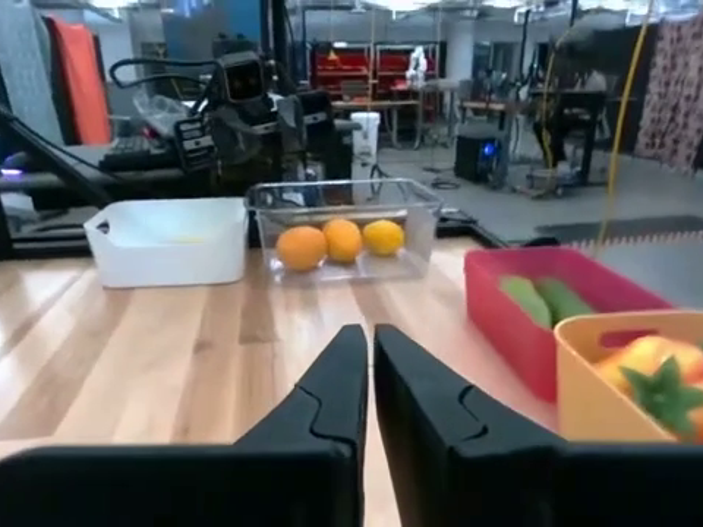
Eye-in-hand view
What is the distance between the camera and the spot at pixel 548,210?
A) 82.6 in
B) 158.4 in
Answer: B) 158.4 in
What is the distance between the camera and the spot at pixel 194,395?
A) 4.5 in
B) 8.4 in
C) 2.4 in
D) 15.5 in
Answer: D) 15.5 in
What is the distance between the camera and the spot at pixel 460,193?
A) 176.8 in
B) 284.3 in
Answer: A) 176.8 in
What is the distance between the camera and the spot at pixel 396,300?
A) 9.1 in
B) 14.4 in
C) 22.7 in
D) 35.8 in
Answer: C) 22.7 in
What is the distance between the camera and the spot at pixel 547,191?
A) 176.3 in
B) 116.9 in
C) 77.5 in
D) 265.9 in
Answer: A) 176.3 in
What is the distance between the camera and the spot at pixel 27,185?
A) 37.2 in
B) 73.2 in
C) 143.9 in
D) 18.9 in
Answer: A) 37.2 in
